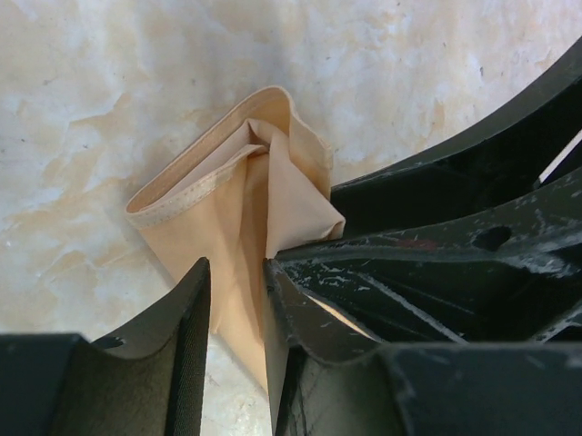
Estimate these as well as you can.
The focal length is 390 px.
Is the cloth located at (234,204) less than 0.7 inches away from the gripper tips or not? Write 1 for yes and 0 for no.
0
